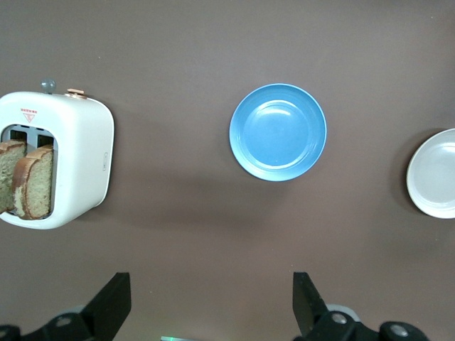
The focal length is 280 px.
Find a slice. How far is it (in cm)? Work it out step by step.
Pixel: (32, 177)
Edges: (30, 219), (33, 151)
Apparent size = sqrt((33 - 30)^2 + (219 - 151)^2) = 68 px
Actual size ≈ 10.2 cm
Distance = focal length * actual size / apparent size = 280 * 10.2 / 68 = 42.0 cm
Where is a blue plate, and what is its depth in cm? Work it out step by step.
Pixel: (279, 127)
Edges: (229, 132), (326, 132)
Apparent size = 326 - 229 = 97 px
Actual size ≈ 19.8 cm
Distance = focal length * actual size / apparent size = 280 * 19.8 / 97 = 57.2 cm
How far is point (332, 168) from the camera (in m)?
0.605
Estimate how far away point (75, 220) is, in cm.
62.7
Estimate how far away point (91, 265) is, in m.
0.649
